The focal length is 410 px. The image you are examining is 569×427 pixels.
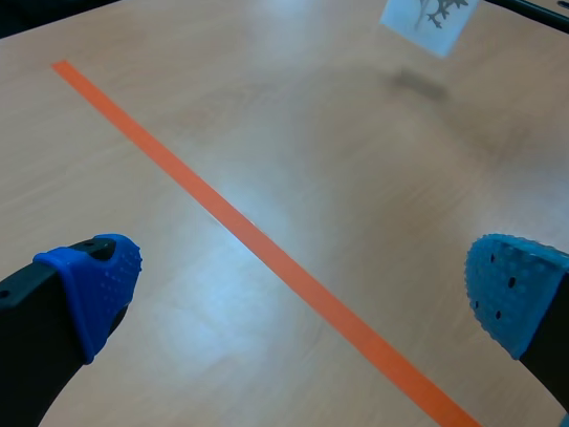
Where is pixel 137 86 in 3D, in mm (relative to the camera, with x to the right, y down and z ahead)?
(-159, -137, 447)

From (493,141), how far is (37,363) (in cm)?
45.6

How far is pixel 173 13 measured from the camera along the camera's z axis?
0.543m

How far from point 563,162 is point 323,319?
12.10 inches

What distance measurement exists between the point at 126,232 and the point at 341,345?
7.55 inches

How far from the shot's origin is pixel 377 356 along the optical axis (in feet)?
0.937

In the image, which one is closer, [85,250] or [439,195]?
[85,250]

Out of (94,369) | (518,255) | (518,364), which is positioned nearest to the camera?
(518,255)

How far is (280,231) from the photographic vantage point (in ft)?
1.129

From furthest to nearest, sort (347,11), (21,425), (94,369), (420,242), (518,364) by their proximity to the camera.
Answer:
(347,11), (420,242), (518,364), (94,369), (21,425)

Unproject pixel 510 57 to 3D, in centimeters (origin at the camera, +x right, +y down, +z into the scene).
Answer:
(28.4, -19.6, 53.3)

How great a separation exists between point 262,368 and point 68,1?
0.735 meters

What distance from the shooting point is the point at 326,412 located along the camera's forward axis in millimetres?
260

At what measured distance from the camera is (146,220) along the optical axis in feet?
1.118

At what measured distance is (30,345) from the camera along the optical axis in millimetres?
72

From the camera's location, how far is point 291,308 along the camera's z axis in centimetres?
30.3

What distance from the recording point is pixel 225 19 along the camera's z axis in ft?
1.778

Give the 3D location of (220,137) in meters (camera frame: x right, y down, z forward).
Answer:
(-0.063, -0.074, 0.408)

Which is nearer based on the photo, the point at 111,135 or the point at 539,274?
the point at 539,274

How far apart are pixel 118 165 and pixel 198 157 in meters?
0.073

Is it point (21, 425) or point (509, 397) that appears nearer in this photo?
point (21, 425)

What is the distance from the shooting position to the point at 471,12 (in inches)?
16.23

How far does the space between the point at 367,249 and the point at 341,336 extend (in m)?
0.080
